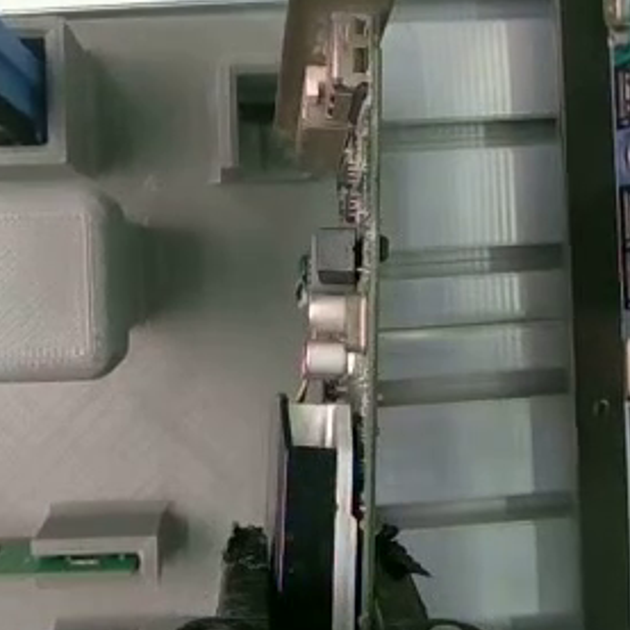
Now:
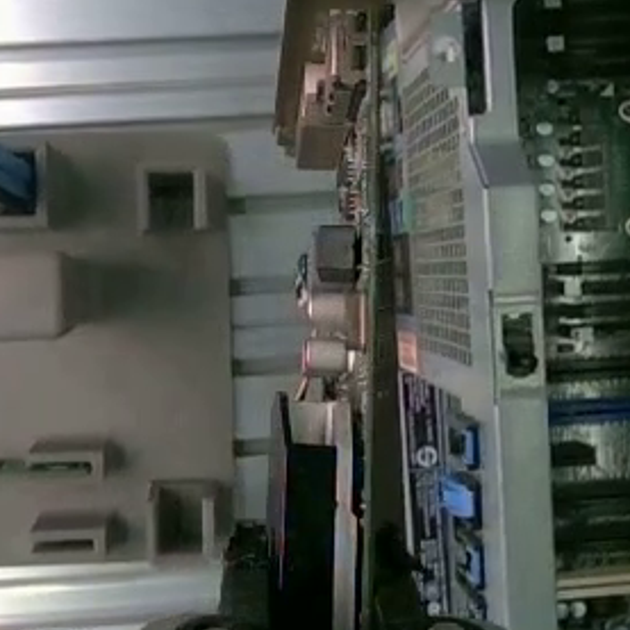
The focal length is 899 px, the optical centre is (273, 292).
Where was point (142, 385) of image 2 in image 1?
[216, 423]
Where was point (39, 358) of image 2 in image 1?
[54, 380]
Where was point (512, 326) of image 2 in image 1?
out of view
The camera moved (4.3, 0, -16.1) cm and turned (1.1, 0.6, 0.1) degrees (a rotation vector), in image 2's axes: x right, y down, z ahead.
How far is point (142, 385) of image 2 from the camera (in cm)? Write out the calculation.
Same point in image 1: (216, 423)
Lens distortion: small
With the camera's turn undone = (216, 423) rotated by (-1.1, -0.6, -0.1) degrees = (207, 441)
Parallax in x = 207 − 142 = 65 px
Pixels from centre = 207 − 273 = -66 px
Depth = (focal length × move right − pixels from centre × move ahead) / parallax = (899 × 4.3 − (-66) × (-16.1)) / 65 = (3865.7 − 1062.6) / 65 = 2803.1 / 65 = 43.1 cm
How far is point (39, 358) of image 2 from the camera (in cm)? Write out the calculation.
Same point in image 1: (54, 380)
Lens distortion: small
With the camera's turn undone = (54, 380) rotated by (-1.1, -0.6, -0.1) degrees = (44, 398)
Parallax in y = 398 − 358 = 40 px
Pixels from centre = 398 − 292 = 106 px
Depth = (focal length × move down − pixels from centre × move ahead) / parallax = (899 × 0 − 106 × (-16.1)) / 40 = (0 − (-1706.6)) / 40 = 1706.6 / 40 = 42.7 cm
